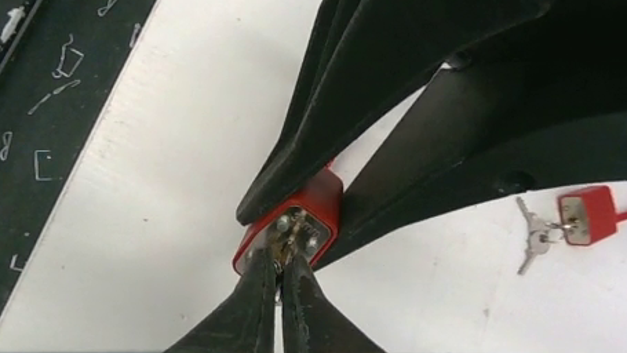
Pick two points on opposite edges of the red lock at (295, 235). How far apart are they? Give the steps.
Physical size ≈ 2.0 cm
Endpoints: (275, 209), (316, 261)
Apparent size = √((316 - 275)² + (261 - 209)²) = 66 px
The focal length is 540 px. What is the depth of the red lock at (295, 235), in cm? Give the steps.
Depth = focal length × physical size / apparent size = 540 × 2.0 / 66 = 16.4 cm
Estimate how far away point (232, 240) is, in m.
0.249
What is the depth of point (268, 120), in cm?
26.4
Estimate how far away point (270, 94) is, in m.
0.266
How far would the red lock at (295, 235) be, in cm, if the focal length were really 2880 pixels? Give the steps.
Depth = focal length × physical size / apparent size = 2880 × 2.0 / 66 = 87.3 cm
